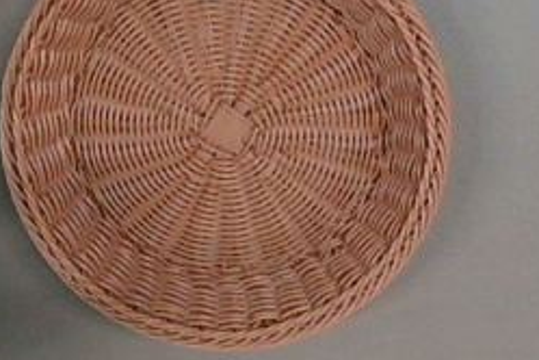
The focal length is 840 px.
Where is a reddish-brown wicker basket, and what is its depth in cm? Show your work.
Location: (226, 105)
Endpoints: (4, 108), (448, 145)
Size in pixels = √((448 - 4)² + (145 - 108)²) = 446 px
True size ≈ 28.9 cm
Distance from the camera = focal length · true size / size in pixels = 840 · 28.9 / 446 = 54.4 cm
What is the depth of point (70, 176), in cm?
58.6
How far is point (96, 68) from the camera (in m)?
0.577
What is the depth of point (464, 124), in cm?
59.8
